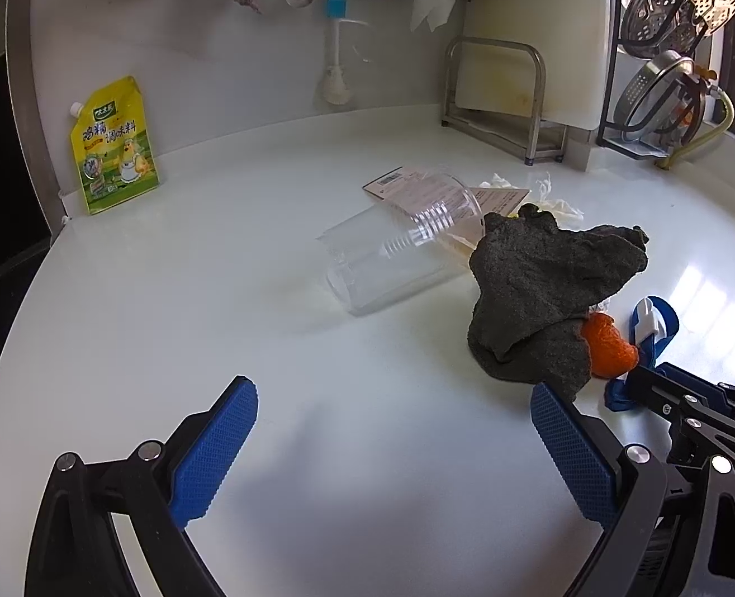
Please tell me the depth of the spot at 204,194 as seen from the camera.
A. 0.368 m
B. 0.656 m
A. 0.368 m
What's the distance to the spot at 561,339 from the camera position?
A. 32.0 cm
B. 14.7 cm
B. 14.7 cm
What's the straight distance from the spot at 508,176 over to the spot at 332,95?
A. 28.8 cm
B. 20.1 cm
A. 28.8 cm
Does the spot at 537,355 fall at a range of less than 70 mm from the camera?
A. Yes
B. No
B. No
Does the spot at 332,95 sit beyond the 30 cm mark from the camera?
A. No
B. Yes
B. Yes
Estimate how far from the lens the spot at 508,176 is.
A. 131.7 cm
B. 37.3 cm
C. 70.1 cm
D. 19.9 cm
B. 37.3 cm
